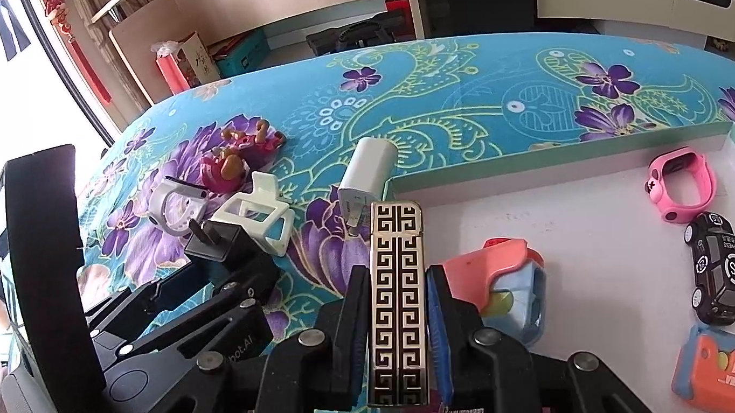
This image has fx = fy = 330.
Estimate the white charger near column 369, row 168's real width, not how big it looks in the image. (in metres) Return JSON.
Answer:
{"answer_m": 0.025}
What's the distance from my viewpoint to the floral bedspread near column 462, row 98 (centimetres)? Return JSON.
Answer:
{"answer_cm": 27.5}
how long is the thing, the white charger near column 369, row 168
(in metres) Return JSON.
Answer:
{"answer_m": 0.062}
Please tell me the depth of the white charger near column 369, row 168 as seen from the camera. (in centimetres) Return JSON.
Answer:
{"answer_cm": 19.7}
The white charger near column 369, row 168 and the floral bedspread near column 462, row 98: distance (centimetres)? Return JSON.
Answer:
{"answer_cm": 12.7}
